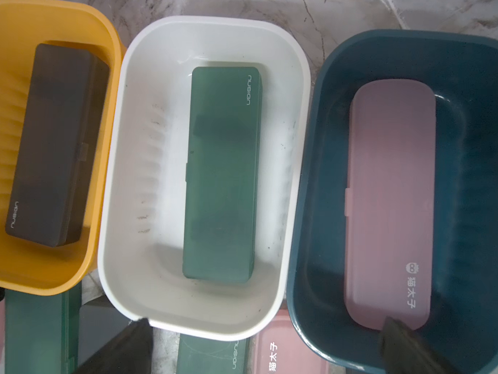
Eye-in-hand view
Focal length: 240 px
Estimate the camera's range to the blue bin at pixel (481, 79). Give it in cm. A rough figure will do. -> Maybe 20 centimetres.
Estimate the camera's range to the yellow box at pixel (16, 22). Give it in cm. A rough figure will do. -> Maybe 24 centimetres.
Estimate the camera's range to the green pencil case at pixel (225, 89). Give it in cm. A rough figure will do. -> Maybe 24 centimetres.
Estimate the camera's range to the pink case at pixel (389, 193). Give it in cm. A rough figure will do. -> Maybe 22 centimetres.
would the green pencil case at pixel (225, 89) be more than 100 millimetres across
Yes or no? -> no
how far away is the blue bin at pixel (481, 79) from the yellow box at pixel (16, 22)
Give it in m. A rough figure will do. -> roughly 0.43 metres
